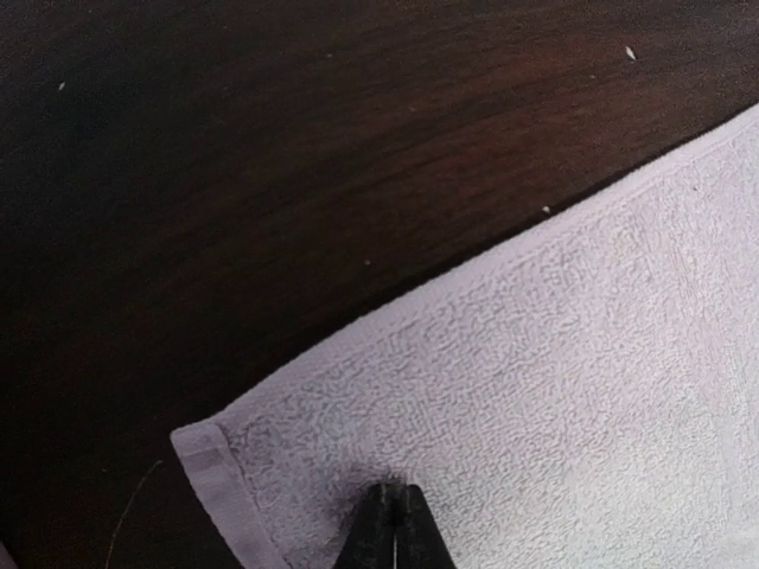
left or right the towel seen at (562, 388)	right
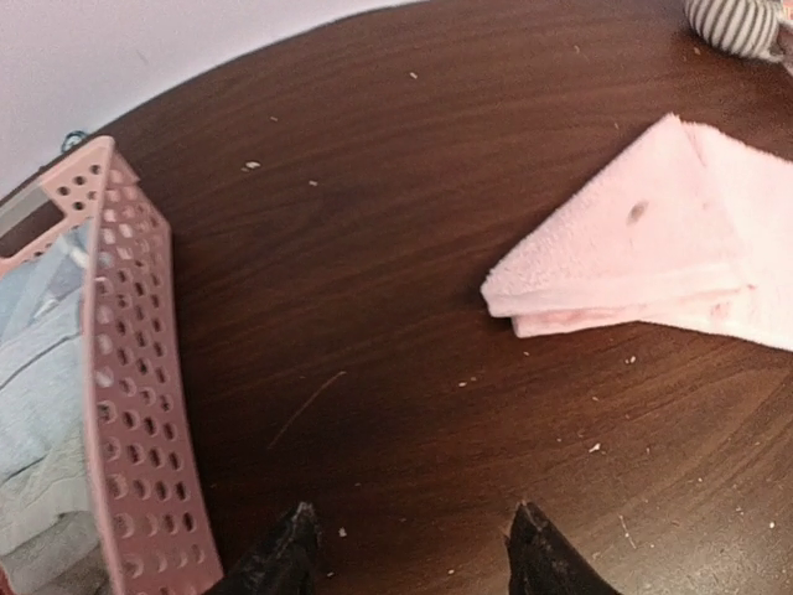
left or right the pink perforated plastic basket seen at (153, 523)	left
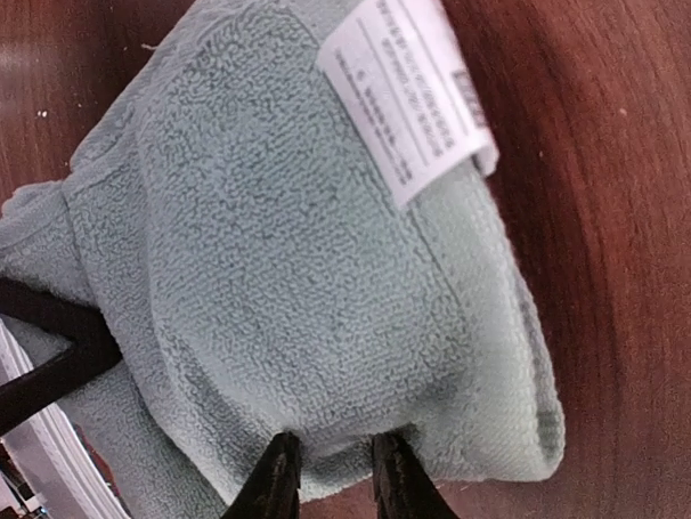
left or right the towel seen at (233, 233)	left
